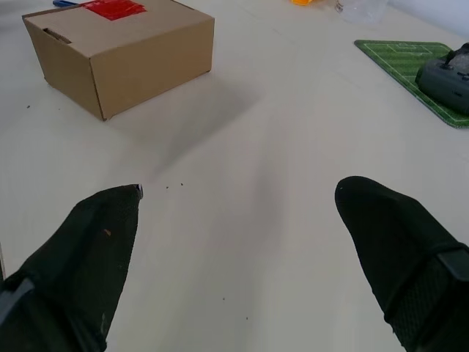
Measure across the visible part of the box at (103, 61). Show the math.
Real size ≈ 17.4 cm
Opposite edges: (42, 69), (212, 48)
Size in pixels = sqrt((212 - 42)^2 + (69 - 48)^2) = 171 px
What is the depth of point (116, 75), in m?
0.249
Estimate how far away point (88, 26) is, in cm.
25.6
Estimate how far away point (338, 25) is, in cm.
56.2
